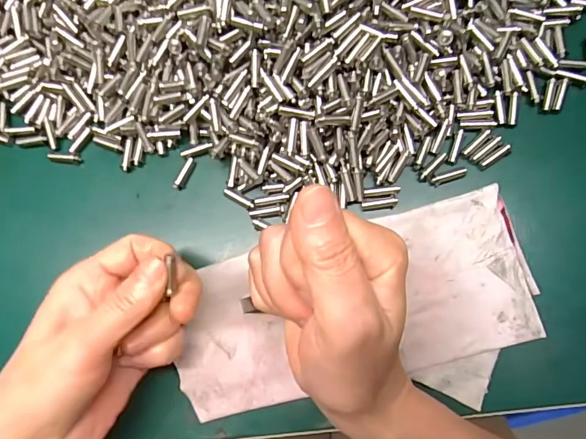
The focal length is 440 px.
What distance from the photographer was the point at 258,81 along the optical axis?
25.5 centimetres

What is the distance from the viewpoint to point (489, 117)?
264mm

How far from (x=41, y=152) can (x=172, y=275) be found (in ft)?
0.510

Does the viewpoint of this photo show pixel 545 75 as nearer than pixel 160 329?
No

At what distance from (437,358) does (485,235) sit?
0.246 feet

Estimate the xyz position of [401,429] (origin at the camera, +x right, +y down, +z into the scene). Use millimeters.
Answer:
(45, 87, 182)

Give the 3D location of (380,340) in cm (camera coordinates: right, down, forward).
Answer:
(3.1, 4.3, 15.6)

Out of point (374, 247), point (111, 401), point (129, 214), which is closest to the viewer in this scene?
point (374, 247)

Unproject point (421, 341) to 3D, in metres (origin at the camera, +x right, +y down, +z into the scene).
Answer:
(0.072, 0.068, 0.246)

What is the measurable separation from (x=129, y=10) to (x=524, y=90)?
24.8cm

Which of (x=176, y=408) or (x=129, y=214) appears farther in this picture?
(x=129, y=214)

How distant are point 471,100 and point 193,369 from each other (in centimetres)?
22.5

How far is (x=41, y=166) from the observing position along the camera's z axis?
0.290 m

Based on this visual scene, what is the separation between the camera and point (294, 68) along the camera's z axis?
0.243 metres

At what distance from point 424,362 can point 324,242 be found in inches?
5.13

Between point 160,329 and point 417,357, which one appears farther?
point 417,357

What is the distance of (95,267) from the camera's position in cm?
21.5

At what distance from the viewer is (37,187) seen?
291 millimetres

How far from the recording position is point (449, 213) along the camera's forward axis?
10.02 inches

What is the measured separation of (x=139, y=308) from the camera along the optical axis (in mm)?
198

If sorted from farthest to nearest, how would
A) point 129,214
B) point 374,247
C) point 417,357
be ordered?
point 129,214
point 417,357
point 374,247

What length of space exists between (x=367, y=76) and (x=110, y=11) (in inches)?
6.62

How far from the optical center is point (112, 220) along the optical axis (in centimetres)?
28.2
